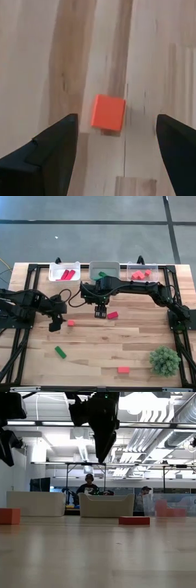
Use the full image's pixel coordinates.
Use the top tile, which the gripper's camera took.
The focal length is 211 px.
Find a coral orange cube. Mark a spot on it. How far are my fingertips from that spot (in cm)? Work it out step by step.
Where the fingertips would meet: pixel (121, 125), depth ≈ 11.0 cm
Coral orange cube: pixel (107, 112), depth ≈ 20.2 cm
Forward = object depth − fingertip depth = 20.2 − 11.0 = 9.2 cm
Right of the fingertips ≈ -0.5 cm
Down from the fingertips ≈ 0.4 cm
Total distance = √(forward² + right² + down²) = √(9.2² + (-0.5)² + 0.4²) = 9.2 cm
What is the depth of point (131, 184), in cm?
21.9
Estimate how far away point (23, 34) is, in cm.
23.9
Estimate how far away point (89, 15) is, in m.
0.250
